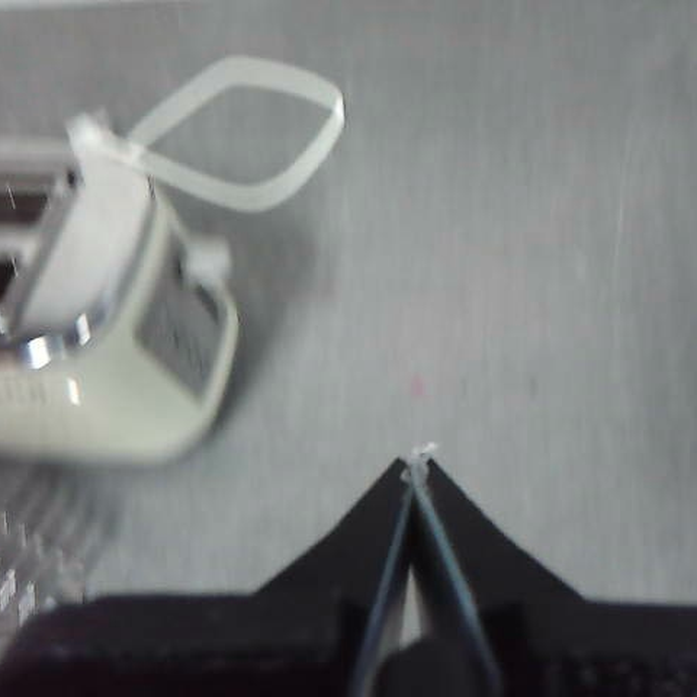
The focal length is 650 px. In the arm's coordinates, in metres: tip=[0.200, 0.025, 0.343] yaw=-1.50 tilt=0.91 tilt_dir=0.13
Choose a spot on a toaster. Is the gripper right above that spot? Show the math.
Toaster: pixel (76, 325)
Going straight down, the gripper lands at: (453, 652)
Error right in the picture ≈ -0.189 m
Error up in the picture ≈ 0.135 m
Picture right, in the arm's axes = (cos(yaw), sin(yaw)) = (cos(-1.50), sin(-1.50)) = (0.071, -0.997)
Picture up, in the arm's axes = (-sin(yaw), cos(yaw)) = (0.997, 0.071)
Move = error right × picture right + error up × picture up = -0.189 × (0.071, -0.997) + 0.135 × (0.997, 0.071) = (0.121, 0.198) m
New position = tip + move = (0.200, 0.025) + (0.121, 0.198) = (0.321, 0.223) m
Length of the move = √(0.121² + 0.198²) = 0.232 m
Lined up (within 0.02 m)? 0.232 ≥ 0.02, so no
